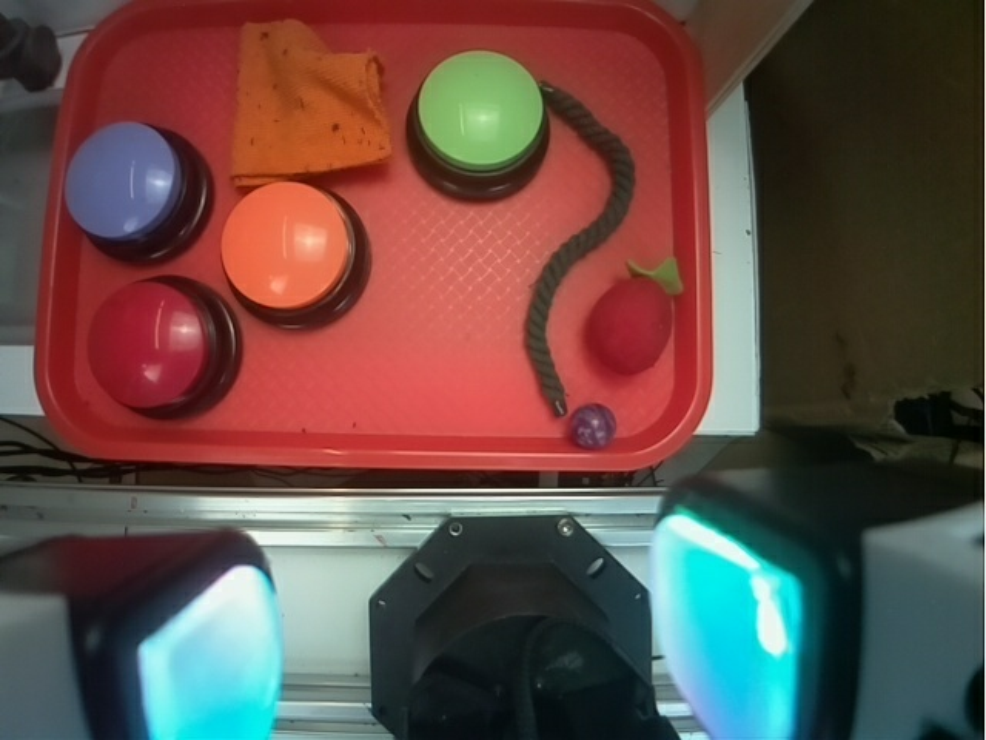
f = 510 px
Input: If the orange button located at [290, 247] is tapped gently on its right side as the camera sees it, so it shifts a bit, are the blue button located at [128, 185] and the orange button located at [290, 247] further apart or closer together afterwards?
Output: closer together
Input: Would a gripper moving from the red button located at [153, 343] to the red strawberry toy need to go leftward in the frame?
Output: no
Input: If this photo were mirrored horizontally, which would appear on the right, the red strawberry toy or the red button located at [153, 343]?
Output: the red button
